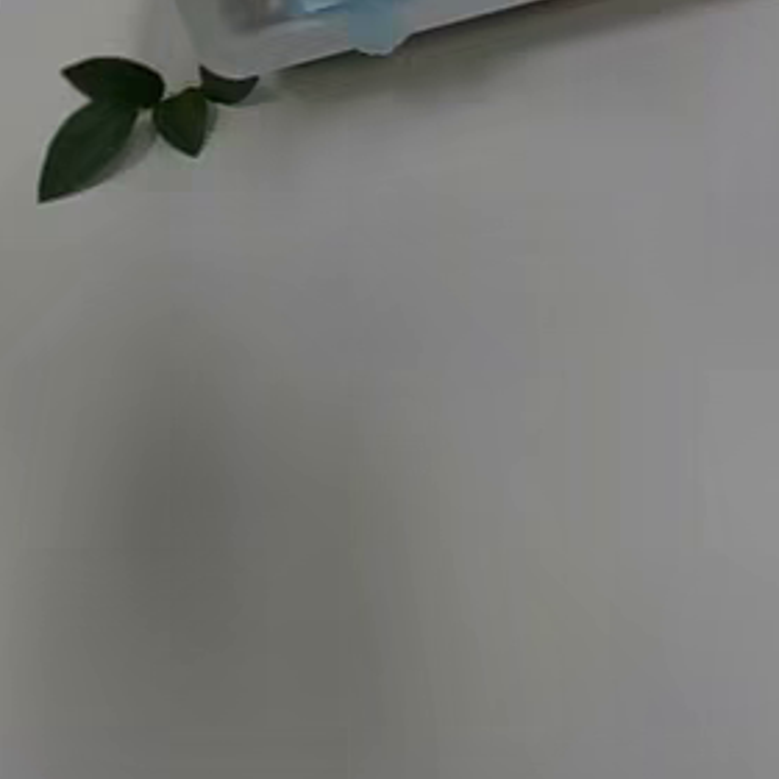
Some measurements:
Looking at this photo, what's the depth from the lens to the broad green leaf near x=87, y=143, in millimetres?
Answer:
619 mm
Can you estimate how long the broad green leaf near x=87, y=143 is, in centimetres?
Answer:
7.2 cm
